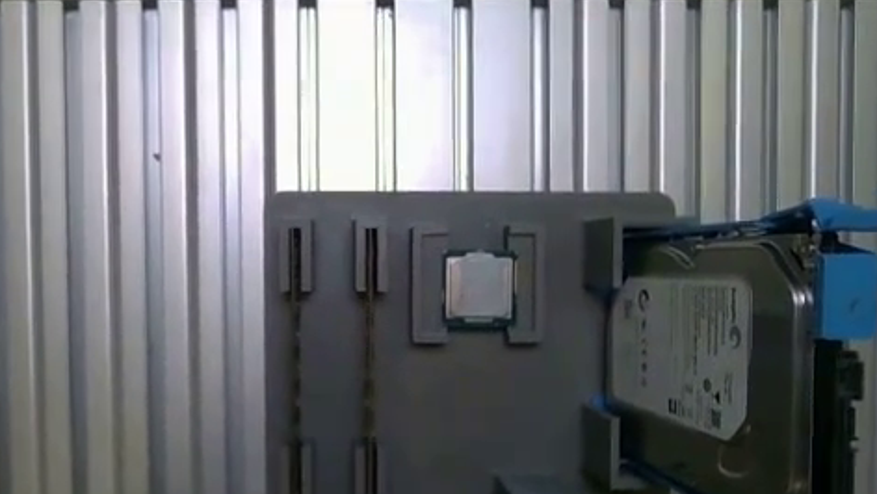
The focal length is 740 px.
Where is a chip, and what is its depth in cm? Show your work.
Location: (480, 290)
Edge pixels: (477, 322), (480, 251)
Apparent size = √((480 − 477)² + (322 − 251)²) = 71 px
Actual size ≈ 3.4 cm
Depth = focal length × actual size / apparent size = 740 × 3.4 / 71 = 35.4 cm
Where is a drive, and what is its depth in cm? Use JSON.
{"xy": [718, 381], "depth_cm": 26.8}
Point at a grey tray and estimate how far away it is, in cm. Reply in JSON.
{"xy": [458, 437], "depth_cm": 37.0}
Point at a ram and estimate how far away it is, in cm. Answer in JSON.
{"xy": [372, 377], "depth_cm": 36.7}
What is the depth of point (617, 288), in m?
0.352
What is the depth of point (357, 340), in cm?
36.7
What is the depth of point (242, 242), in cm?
37.3
